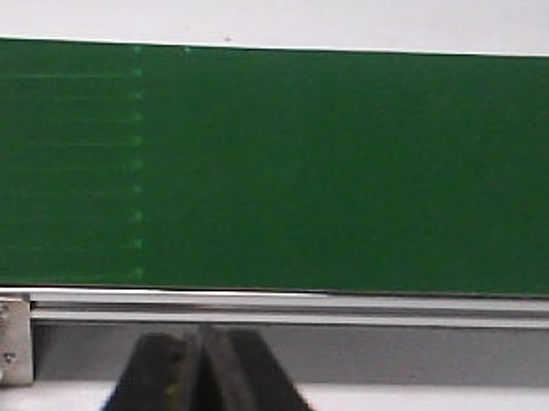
(1) I need to know: is the surface at 464,10 nearer the camera than the surface at 538,174 is?
Solution: nope
(2) From where this photo was taken, how far away is the surface at 90,155? Roughly is fine. Use a full sentence.
Solution: The surface at 90,155 lies at roughly 40 cm from the camera.
(3) Camera distance of the surface at 17,324? Roughly is fine. Use a full sentence.
Solution: The distance from the camera to the surface at 17,324 is 36 cm.
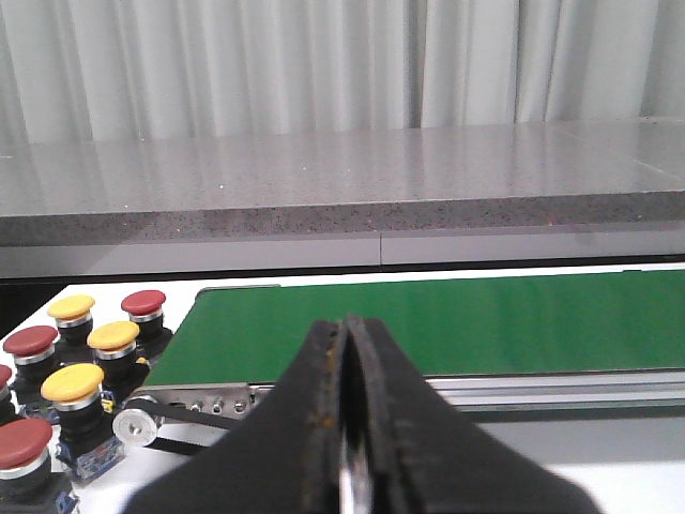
(4) I need to know: is the surface at 139,97 nearer the camera than the surface at 120,283 is?
Solution: nope
(5) From where this photo was taken, how far away is the surface at 193,228? Roughly is fine. Use a full sentence.
Solution: The surface at 193,228 lies at roughly 67 cm from the camera.
(6) Camera distance of the surface at 197,227? Roughly is fine. Use a full sentence.
Solution: The distance from the camera to the surface at 197,227 is 67 cm.
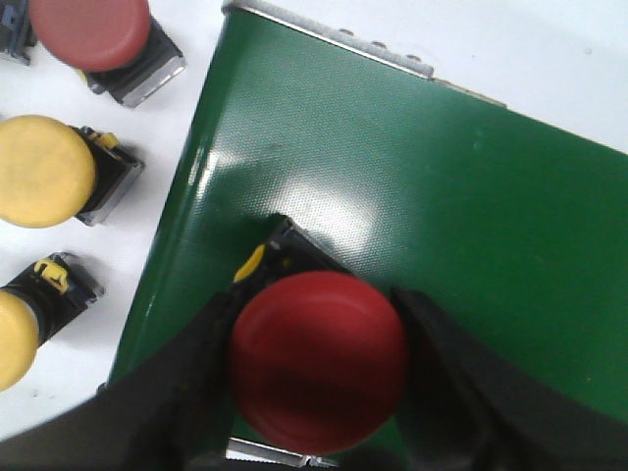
(7) I need to know: is the surface at 338,317 nearer the camera than the surface at 214,224 is?
Solution: yep
(8) From where this photo was taken, how far away is the surface at 329,319? Roughly is fine. Use a full sentence.
Solution: The surface at 329,319 lies at roughly 10 cm from the camera.
(9) Camera distance of the surface at 18,211? Roughly is fine. Use a full sentence.
Solution: The distance from the camera to the surface at 18,211 is 16 cm.
